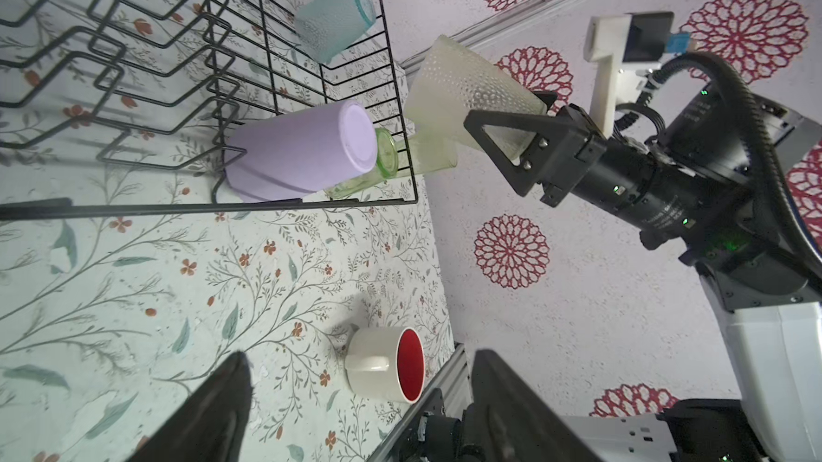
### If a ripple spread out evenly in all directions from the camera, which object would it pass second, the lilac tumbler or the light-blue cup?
the light-blue cup

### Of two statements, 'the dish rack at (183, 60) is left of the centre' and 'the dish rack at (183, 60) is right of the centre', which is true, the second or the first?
the first

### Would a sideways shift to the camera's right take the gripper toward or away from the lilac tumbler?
away from

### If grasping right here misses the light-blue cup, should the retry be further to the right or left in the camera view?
left

